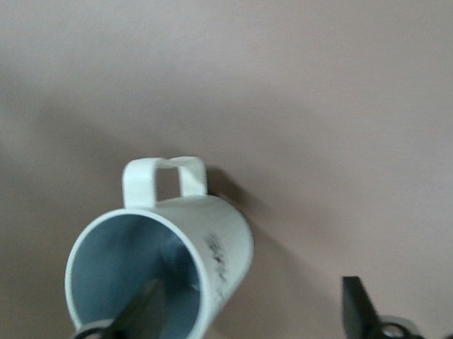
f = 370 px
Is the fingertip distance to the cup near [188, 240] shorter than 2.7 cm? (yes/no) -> No.
